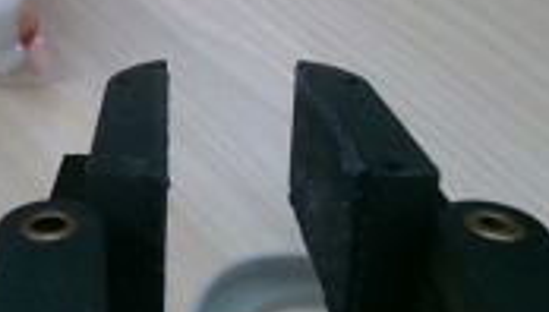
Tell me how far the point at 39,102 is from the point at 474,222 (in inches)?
10.53

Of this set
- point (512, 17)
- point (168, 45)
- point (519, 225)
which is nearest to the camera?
point (519, 225)

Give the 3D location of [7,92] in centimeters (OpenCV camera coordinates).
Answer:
(-12.6, -2.9, 30.9)

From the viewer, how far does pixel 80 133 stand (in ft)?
1.00

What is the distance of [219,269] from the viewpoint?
0.29m

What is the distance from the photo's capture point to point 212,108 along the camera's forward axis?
0.32 metres

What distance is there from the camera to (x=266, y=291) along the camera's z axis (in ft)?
0.92

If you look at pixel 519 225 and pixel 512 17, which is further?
pixel 512 17

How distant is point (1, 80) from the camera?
0.31 m

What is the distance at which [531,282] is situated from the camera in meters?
0.07

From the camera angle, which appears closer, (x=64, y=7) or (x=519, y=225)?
(x=519, y=225)

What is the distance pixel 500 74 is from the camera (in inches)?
13.42

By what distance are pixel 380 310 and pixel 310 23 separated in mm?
271

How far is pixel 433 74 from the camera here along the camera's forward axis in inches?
13.27

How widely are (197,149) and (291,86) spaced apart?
0.06 m

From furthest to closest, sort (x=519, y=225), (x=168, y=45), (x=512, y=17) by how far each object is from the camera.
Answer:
(x=512, y=17) → (x=168, y=45) → (x=519, y=225)

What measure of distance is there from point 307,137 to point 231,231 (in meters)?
0.20

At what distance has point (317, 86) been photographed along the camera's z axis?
0.10m

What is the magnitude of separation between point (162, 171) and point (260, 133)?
0.24 metres

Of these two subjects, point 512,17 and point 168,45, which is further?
point 512,17

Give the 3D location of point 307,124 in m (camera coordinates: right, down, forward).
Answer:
(0.004, -0.005, 0.097)

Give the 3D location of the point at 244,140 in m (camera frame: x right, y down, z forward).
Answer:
(-0.014, -0.007, 0.312)
